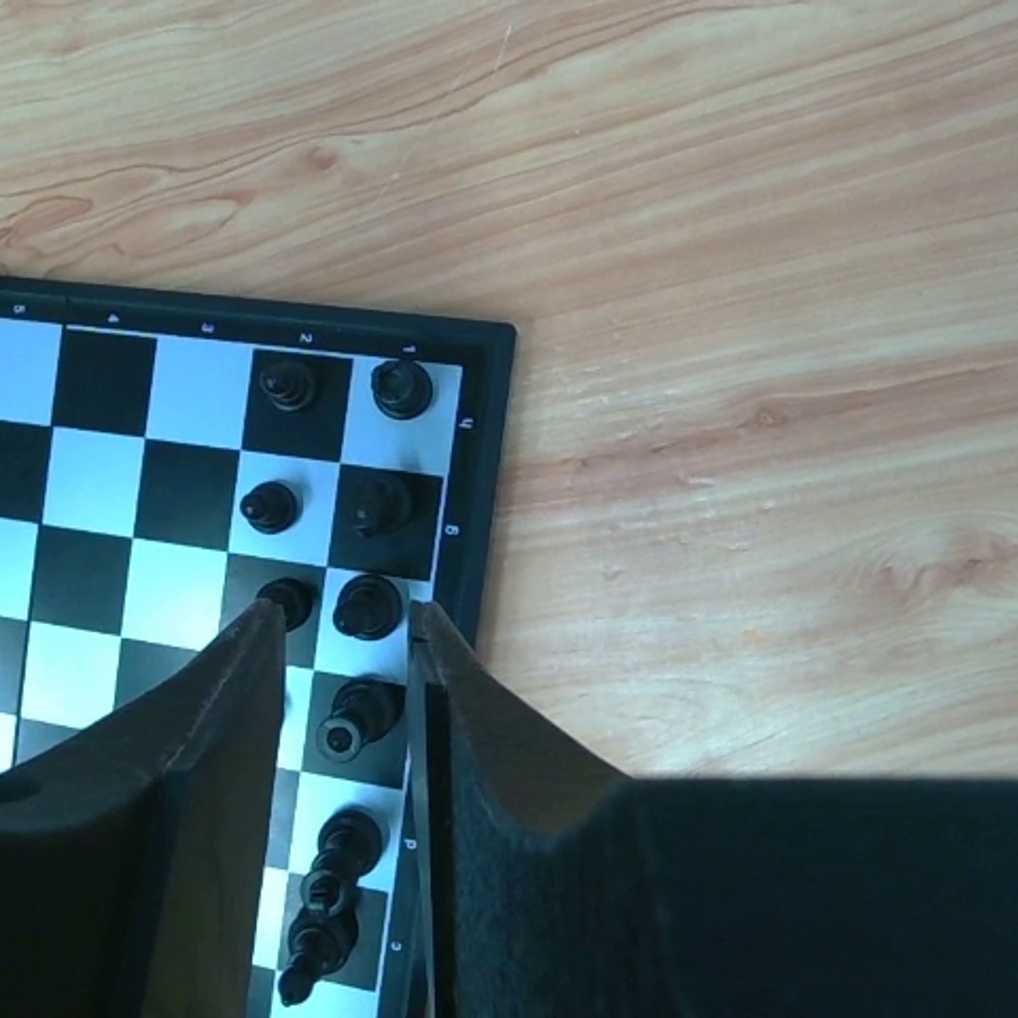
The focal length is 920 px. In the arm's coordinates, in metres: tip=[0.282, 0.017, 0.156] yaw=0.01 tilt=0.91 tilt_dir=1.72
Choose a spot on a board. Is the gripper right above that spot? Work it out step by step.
Board: at (60, 425)
Where the gripper would land: (439, 581)
Gap right in the picture ≈ -0.120 m
Gap up in the picture ≈ 0.050 m
Picture right, in the arm's axes = (cos(yaw), sin(yaw)) = (cos(0.01), sin(0.01)) = (1.000, 0.010)
Picture up, in the arm's axes = (-sin(yaw), cos(yaw)) = (-0.010, 1.000)
Move = gap right × picture right + gap up × picture up = -0.120 × (1.000, 0.010) + 0.050 × (-0.010, 1.000) = (-0.120, 0.049) m
Target = tip + move = (0.282, 0.017) + (-0.120, 0.049) = (0.162, 0.066) m
Distance to move = √((-0.120)² + 0.049²) = 0.130 m
Lined up (within 0.02 m)? 0.130 ≥ 0.02, so no
